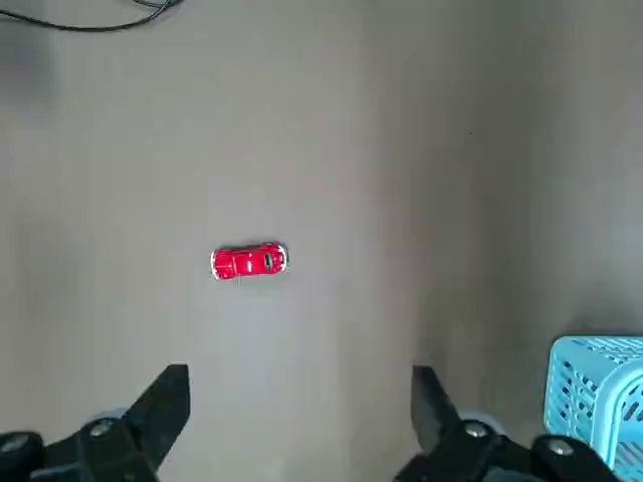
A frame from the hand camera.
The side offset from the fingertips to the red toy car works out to 8 cm to the left.
